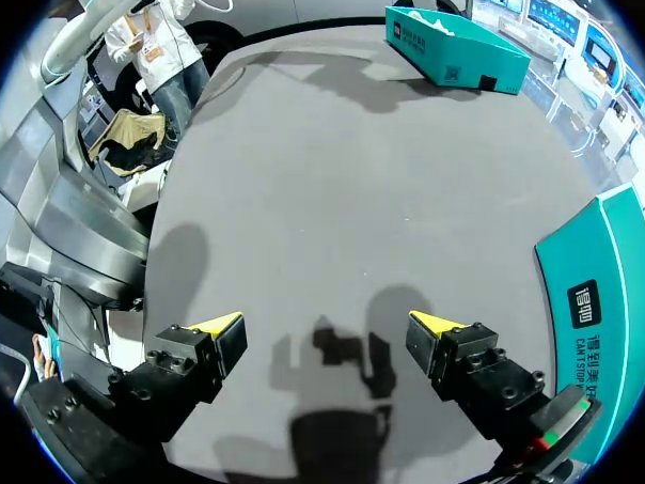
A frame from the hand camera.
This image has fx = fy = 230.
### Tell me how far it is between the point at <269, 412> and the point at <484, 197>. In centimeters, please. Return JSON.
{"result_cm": 40.1}

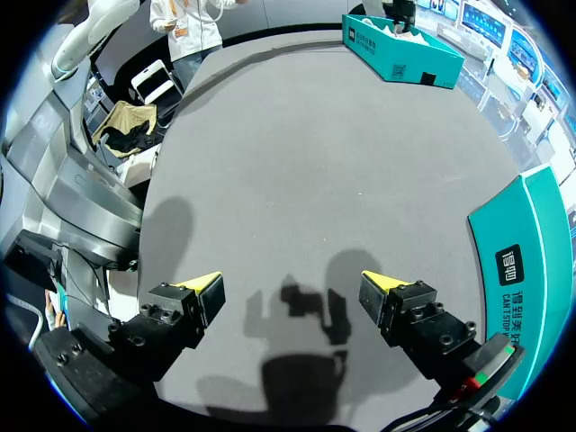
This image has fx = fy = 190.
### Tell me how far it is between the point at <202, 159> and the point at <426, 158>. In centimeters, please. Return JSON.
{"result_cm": 43.4}

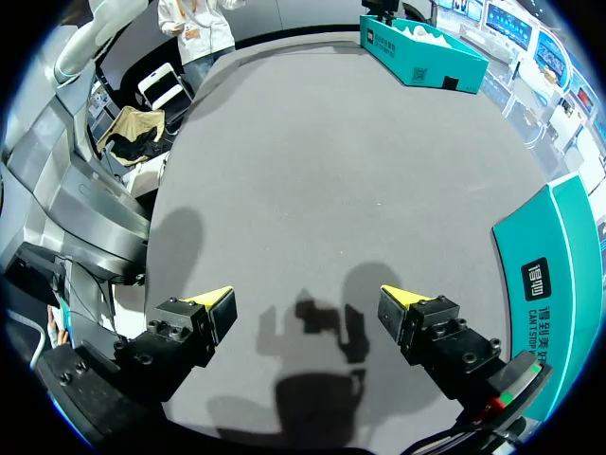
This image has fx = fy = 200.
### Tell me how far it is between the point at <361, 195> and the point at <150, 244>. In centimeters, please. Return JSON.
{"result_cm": 39.2}

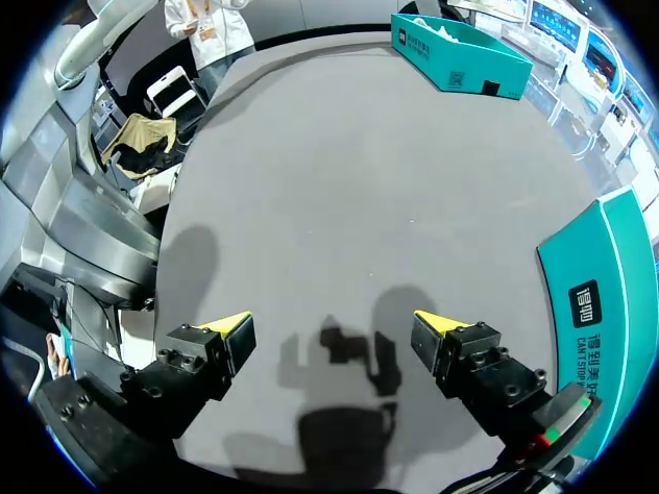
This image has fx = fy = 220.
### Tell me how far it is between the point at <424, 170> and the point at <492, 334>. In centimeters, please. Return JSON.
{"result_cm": 28.7}

